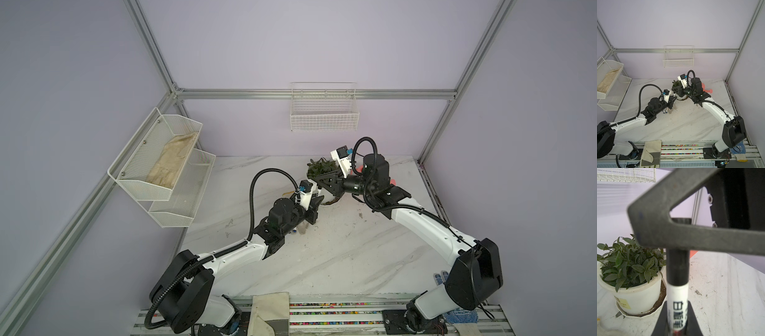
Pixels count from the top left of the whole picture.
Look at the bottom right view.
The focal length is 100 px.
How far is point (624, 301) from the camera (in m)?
0.239
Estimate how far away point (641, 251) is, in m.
0.216
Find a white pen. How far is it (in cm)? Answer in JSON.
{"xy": [677, 296], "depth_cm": 5.6}
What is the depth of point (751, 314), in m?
0.332
